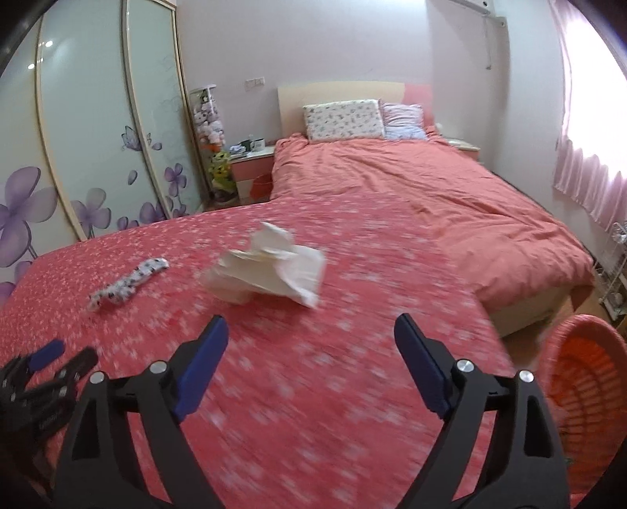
Q: Let me know the depth of the spot at (x=241, y=115).
A: 1934 mm
Q: Let me know the depth of the nightstand seen at (x=251, y=168).
A: 1911 mm
Q: Let me know the depth of the bed seen at (x=412, y=184).
A: 1081 mm
Q: Let me know the depth of the red flowered cloth seen at (x=314, y=392).
A: 163 mm
Q: Let me know the depth of the crumpled white paper seen at (x=270, y=270).
A: 208 mm
Q: Let me know the depth of the spot at (x=205, y=412).
A: 148 mm
Q: how far away is the spot at (x=245, y=81) from the camera in this shot
A: 1731 mm
